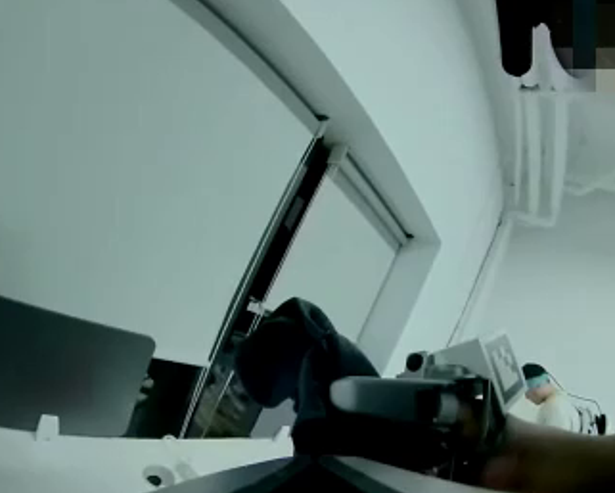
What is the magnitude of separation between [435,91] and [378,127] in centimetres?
47.6

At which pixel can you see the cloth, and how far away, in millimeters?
(296, 357), 177 millimeters

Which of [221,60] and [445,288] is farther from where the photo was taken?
[445,288]

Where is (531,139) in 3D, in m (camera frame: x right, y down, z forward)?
(1.455, -0.783, 1.663)

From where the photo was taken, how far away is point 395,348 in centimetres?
130.3

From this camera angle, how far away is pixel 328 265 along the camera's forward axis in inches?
45.86

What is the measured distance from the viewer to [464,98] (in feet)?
4.457

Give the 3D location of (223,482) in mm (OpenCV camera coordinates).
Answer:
(-27, 70, 67)

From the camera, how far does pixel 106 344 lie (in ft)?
1.386

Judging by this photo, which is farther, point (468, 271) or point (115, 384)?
point (468, 271)

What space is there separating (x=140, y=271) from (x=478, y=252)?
223.1 centimetres

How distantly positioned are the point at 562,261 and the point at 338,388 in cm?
292.4

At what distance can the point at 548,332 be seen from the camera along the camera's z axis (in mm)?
1900

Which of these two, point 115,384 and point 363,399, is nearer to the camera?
point 363,399

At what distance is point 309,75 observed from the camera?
790 mm

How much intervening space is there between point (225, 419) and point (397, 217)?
1191mm

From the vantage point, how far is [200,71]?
25.75 inches

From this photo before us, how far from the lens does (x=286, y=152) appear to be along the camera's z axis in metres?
0.870
